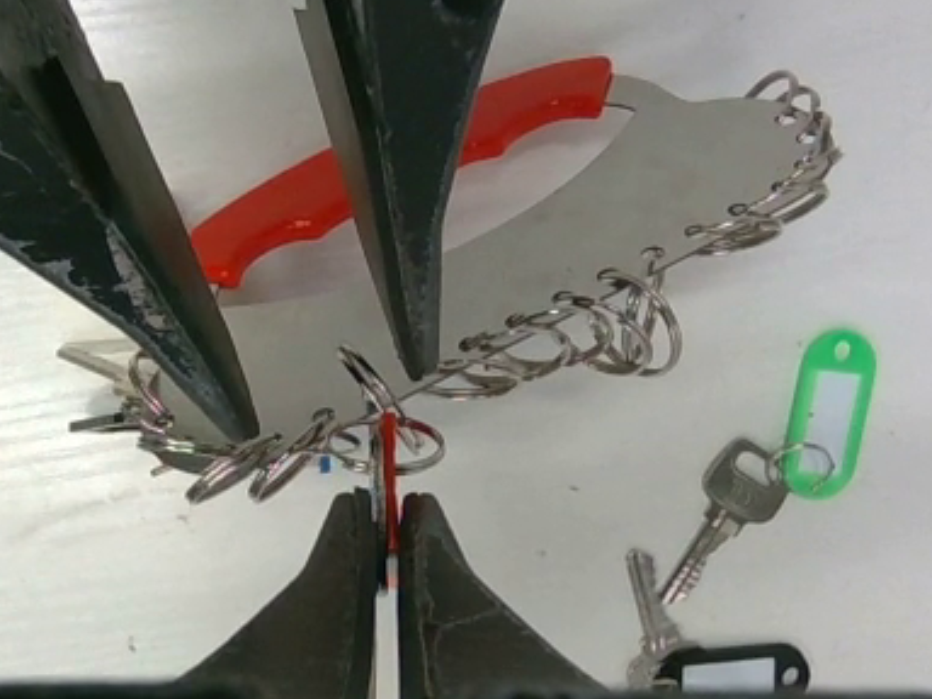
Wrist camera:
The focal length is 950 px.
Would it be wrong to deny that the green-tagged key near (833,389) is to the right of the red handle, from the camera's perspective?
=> yes
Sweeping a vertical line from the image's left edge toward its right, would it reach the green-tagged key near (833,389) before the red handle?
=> no
